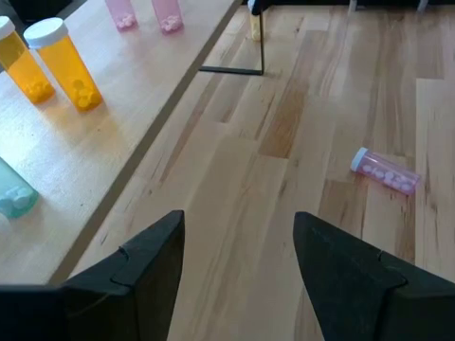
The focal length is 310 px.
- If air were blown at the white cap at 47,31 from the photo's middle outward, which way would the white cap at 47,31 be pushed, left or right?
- Left
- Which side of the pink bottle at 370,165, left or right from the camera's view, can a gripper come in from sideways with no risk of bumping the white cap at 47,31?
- Right
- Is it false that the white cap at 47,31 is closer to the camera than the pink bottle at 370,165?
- No
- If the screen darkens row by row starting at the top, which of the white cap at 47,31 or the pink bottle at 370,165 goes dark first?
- The white cap
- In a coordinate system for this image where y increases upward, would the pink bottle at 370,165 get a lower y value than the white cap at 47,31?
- Yes
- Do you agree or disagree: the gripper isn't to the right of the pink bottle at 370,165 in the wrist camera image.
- Agree
